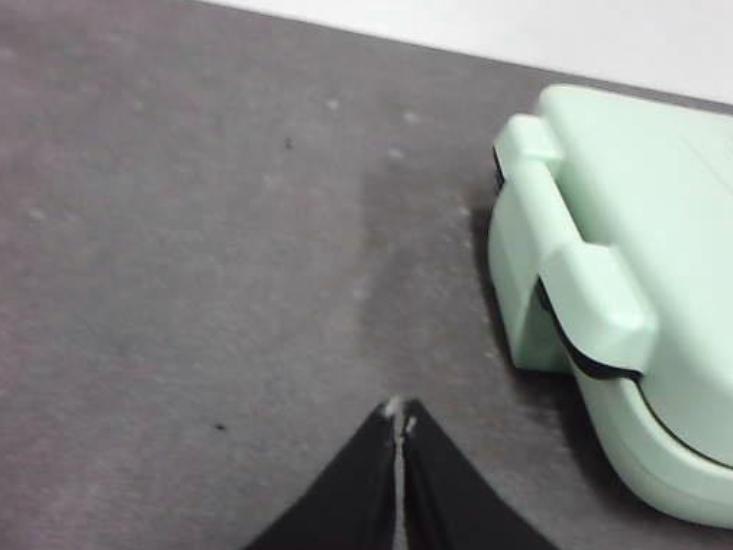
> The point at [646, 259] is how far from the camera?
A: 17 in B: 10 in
B
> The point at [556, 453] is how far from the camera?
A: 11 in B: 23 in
A
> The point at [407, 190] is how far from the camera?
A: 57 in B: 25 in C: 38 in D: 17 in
D
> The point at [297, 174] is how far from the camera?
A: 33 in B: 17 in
B
